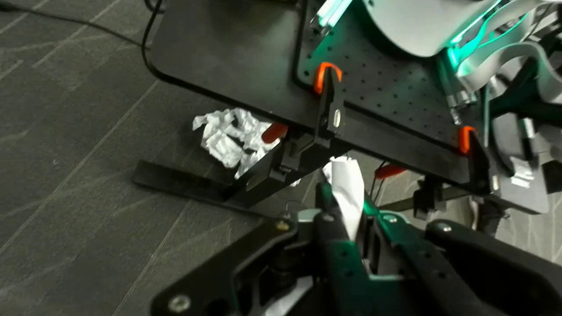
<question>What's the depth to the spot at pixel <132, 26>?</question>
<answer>110.3 cm.</answer>
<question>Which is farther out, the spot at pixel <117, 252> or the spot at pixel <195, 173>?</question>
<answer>The spot at pixel <195, 173>.</answer>
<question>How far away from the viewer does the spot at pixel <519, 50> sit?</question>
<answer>37.5 cm.</answer>
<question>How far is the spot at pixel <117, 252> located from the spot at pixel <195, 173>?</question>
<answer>31.1 cm.</answer>
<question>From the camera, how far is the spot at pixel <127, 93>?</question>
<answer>102.2 cm.</answer>
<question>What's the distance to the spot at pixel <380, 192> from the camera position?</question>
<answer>136.4 cm.</answer>
